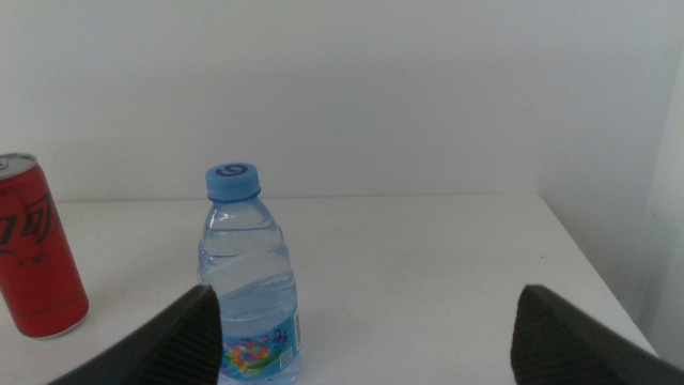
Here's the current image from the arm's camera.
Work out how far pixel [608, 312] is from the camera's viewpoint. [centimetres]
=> 41.0 centimetres.
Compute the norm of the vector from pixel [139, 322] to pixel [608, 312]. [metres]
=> 0.404 metres.
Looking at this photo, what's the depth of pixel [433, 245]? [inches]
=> 20.8 inches.
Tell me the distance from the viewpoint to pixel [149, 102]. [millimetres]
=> 621 millimetres.
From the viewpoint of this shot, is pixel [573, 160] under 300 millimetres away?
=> No.
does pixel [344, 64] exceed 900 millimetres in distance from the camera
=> No.
